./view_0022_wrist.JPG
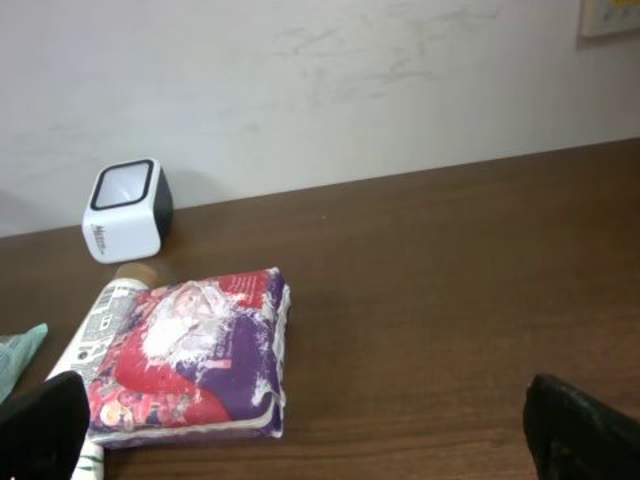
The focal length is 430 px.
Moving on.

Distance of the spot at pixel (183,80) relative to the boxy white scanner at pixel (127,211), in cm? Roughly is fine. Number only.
19
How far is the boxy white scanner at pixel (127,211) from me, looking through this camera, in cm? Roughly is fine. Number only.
50
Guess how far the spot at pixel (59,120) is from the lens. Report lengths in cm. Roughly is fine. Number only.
57
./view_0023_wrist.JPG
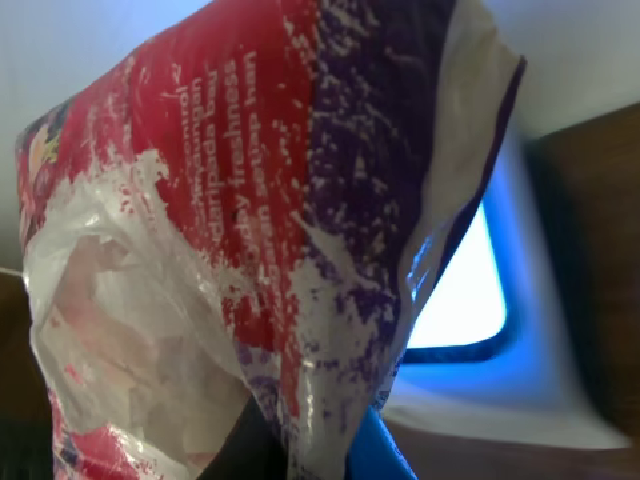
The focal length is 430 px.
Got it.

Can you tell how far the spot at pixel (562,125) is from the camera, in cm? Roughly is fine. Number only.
21
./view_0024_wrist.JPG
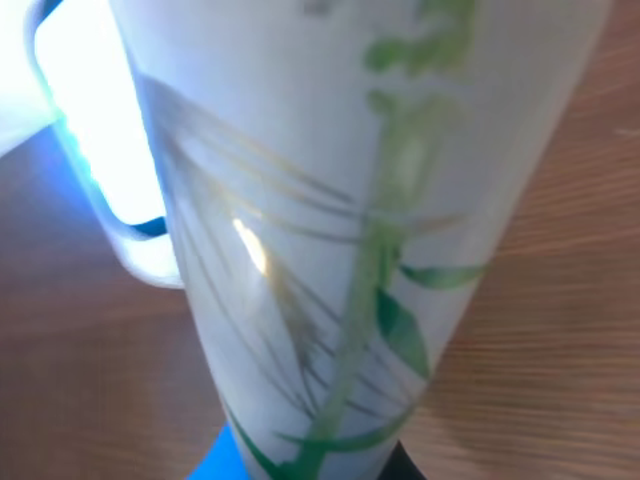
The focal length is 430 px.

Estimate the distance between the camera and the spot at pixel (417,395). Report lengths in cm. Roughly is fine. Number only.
17
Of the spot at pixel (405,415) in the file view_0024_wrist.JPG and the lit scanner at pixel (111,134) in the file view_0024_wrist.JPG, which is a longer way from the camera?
spot at pixel (405,415) in the file view_0024_wrist.JPG
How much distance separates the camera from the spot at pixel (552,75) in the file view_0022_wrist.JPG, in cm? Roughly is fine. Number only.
56
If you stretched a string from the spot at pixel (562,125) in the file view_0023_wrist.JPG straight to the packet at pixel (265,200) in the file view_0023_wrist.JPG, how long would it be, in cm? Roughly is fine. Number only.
20
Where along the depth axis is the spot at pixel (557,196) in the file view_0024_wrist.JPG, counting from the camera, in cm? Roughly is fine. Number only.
15
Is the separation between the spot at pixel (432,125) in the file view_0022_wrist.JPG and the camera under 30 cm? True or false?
false
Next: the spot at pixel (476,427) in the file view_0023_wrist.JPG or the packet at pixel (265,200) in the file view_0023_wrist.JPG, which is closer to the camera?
packet at pixel (265,200) in the file view_0023_wrist.JPG
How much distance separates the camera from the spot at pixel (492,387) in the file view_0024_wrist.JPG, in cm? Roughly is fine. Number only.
16
